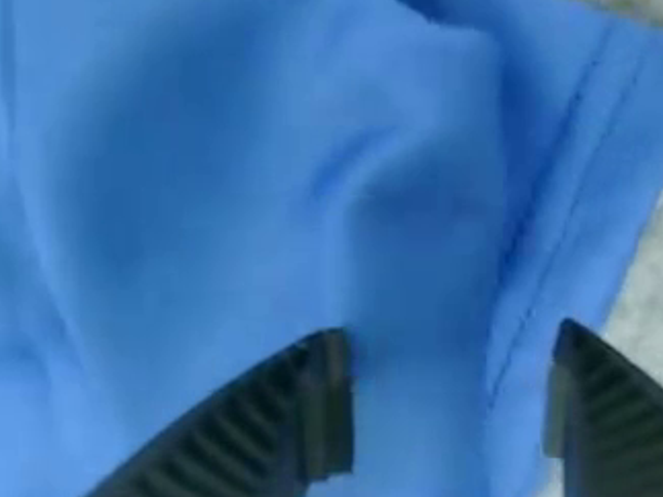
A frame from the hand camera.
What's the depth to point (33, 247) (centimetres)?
13.7

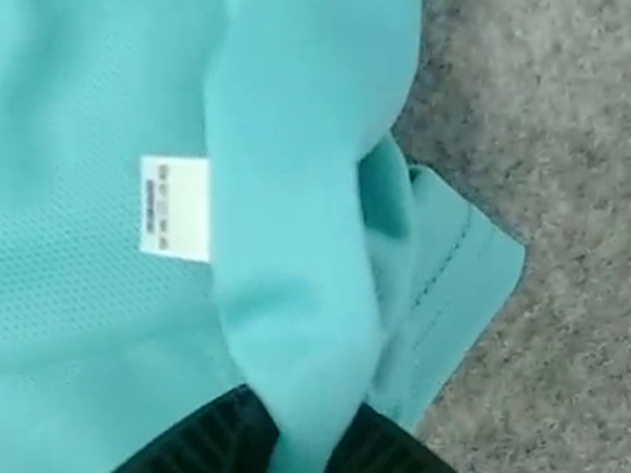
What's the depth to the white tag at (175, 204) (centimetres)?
13.4

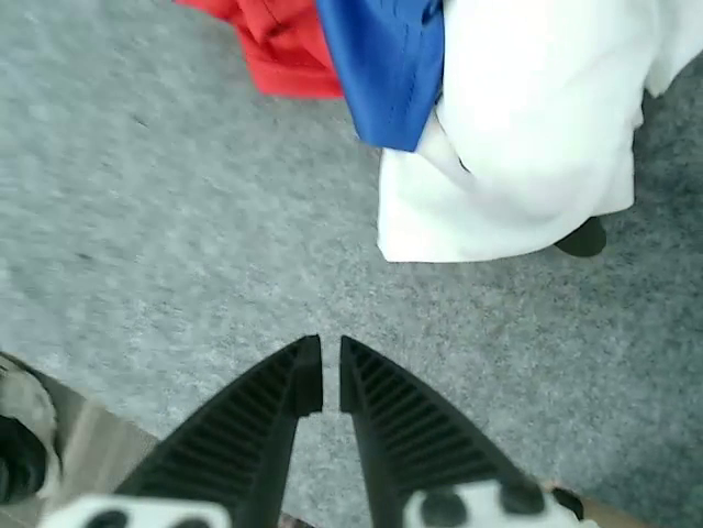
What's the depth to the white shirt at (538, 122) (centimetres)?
16.3

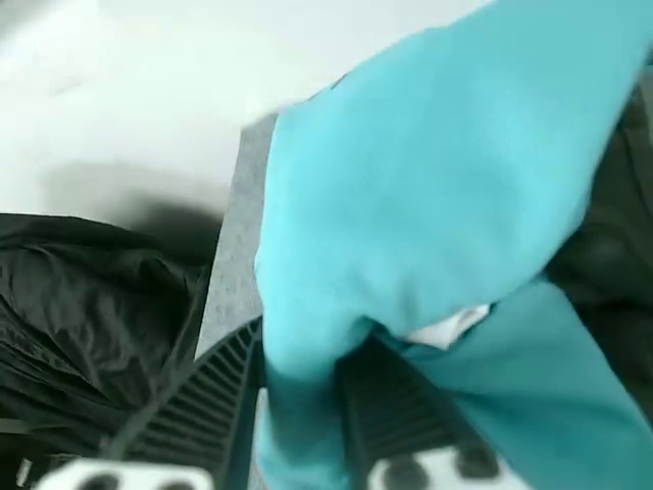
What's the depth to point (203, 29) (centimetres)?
37.2

